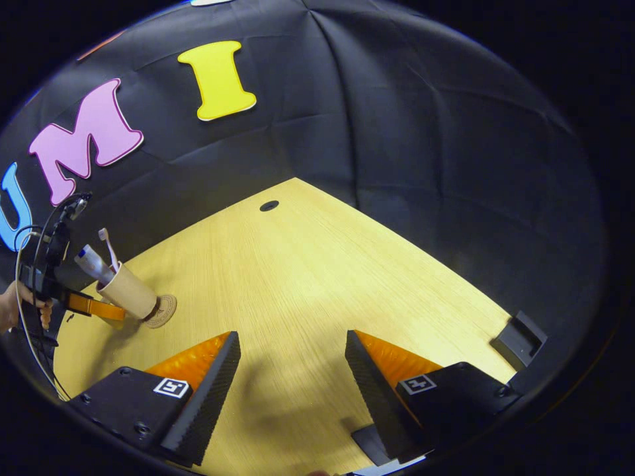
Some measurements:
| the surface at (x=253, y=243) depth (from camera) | 16.4 inches |
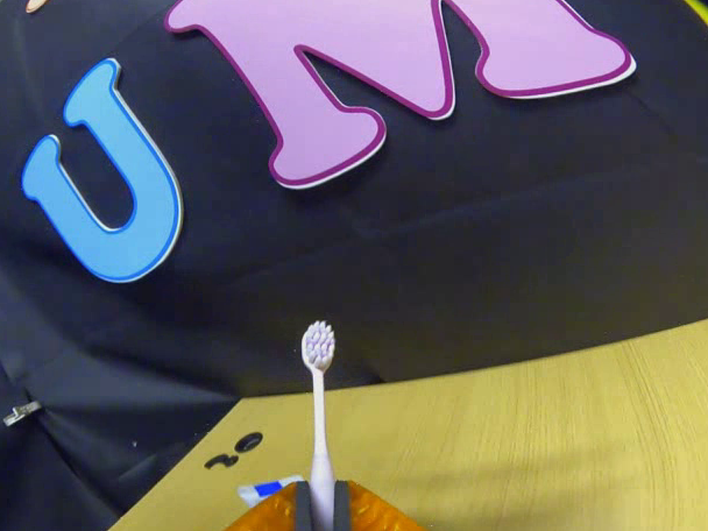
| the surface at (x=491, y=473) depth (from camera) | 11.3 inches |
